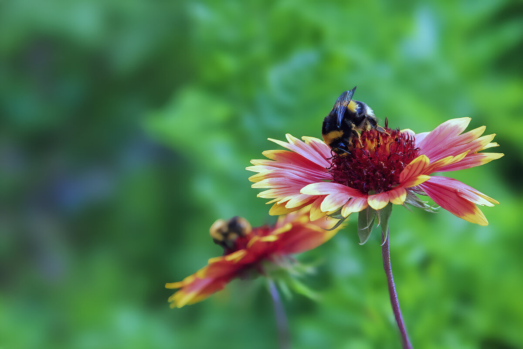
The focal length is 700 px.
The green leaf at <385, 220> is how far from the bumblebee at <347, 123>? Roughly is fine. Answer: ~4 cm.
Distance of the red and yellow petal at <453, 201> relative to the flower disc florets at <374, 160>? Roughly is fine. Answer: ~3 cm.
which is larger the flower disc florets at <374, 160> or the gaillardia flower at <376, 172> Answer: The gaillardia flower.
